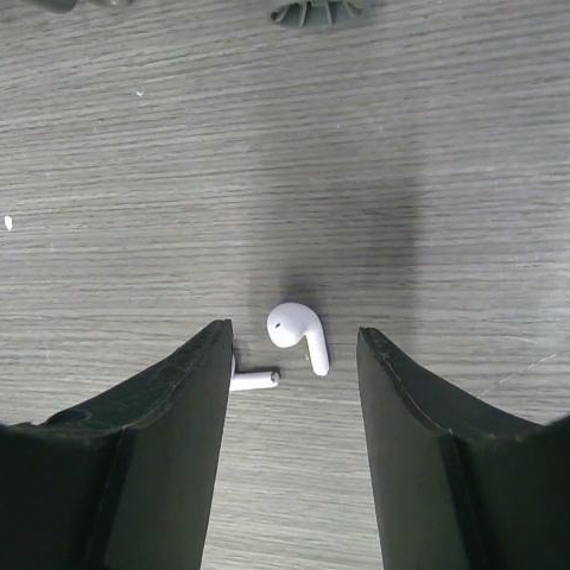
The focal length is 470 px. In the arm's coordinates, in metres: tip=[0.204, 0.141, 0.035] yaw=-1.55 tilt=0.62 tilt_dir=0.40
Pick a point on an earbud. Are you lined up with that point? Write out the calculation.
Earbud: at (292, 321)
Going straight down, the gripper lands at: (302, 326)
Error right in the picture ≈ -0.003 m
Error up in the picture ≈ 0.001 m
Picture right, in the arm's axes = (cos(yaw), sin(yaw)) = (cos(-1.55), sin(-1.55)) = (0.021, -1.000)
Picture up, in the arm's axes = (-sin(yaw), cos(yaw)) = (1.000, 0.021)
Move = error right × picture right + error up × picture up = -0.003 × (0.021, -1.000) + 0.001 × (1.000, 0.021) = (0.001, 0.003) m
New position = tip + move = (0.204, 0.141) + (0.001, 0.003) = (0.205, 0.144) m
Length of the move = √(0.001² + 0.003²) = 0.003 m
Lined up (within 0.02 m)? 0.003 < 0.02, so yes
